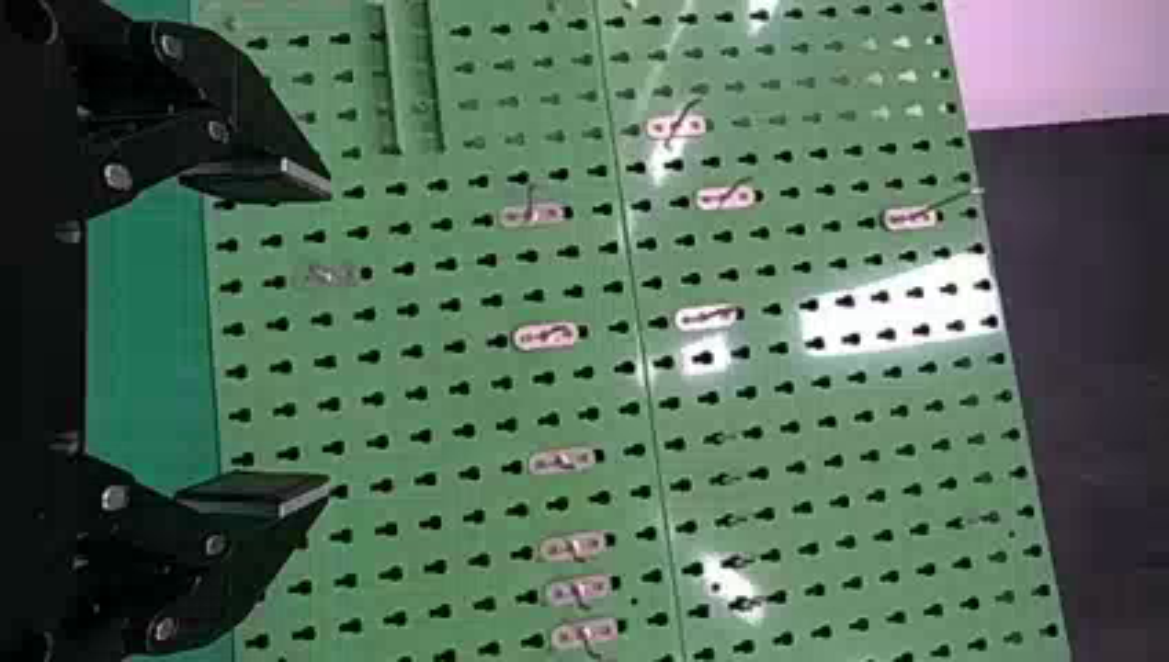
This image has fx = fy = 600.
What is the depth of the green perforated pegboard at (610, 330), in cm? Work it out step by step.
Physical size ≈ 97.4 cm
Opposite edges: (213, 330), (1002, 330)
Apparent size = 1002 - 213 = 789 px
Depth = focal length · physical size / apparent size = 600 · 97.4 / 789 = 74.1 cm
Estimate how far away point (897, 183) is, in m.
0.789
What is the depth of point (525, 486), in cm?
68.8
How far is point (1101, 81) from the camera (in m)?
1.138
